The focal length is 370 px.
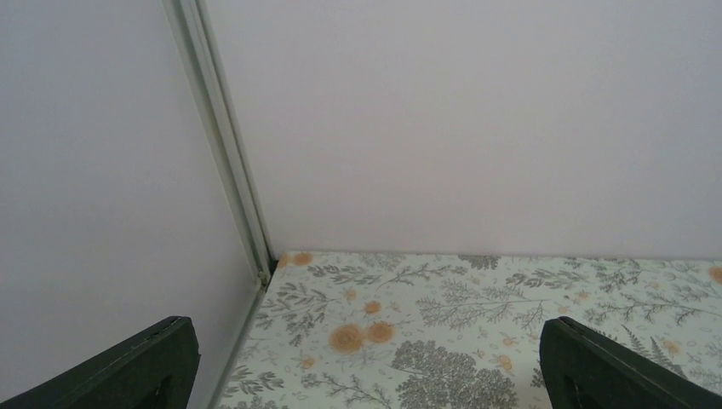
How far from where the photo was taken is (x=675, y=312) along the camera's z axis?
0.433 m

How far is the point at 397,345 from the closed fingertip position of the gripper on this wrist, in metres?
0.356

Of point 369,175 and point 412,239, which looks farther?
point 412,239

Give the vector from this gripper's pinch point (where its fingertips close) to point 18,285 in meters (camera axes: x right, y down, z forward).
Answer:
(-0.214, 0.016, 0.130)

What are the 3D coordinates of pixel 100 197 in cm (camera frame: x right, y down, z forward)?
(-20.6, -0.5, 28.6)

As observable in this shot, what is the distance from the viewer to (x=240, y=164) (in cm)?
47.9

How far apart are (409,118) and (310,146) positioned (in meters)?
0.130

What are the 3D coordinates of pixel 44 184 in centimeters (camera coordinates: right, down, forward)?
(-21.1, -1.3, 24.2)

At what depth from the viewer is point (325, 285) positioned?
510mm

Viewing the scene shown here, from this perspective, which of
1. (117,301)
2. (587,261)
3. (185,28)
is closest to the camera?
(117,301)

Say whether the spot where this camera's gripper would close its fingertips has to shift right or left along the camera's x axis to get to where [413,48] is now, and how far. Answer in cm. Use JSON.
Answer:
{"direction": "right", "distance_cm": 5.3}

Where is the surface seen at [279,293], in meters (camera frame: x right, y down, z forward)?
(-0.113, 0.123, 0.503)

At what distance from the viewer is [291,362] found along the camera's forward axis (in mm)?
415

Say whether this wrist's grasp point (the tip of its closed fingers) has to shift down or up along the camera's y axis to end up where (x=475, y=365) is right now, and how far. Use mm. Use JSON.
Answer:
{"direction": "down", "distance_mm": 141}

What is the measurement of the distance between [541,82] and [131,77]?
1.326ft

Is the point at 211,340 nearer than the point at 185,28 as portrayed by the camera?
No

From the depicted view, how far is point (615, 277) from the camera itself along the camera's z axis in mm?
483

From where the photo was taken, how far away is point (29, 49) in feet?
0.763

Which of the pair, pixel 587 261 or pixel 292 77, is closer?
pixel 292 77

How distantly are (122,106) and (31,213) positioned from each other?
0.378 ft

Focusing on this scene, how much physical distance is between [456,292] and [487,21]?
320 mm

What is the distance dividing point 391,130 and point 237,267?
10.84 inches

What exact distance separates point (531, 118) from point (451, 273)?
0.226 meters

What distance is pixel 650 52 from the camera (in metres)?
0.368

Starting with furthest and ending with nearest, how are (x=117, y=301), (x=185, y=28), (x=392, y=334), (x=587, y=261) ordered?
(x=587, y=261) → (x=392, y=334) → (x=185, y=28) → (x=117, y=301)

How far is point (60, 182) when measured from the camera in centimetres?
25.3

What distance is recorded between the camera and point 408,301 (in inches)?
18.78
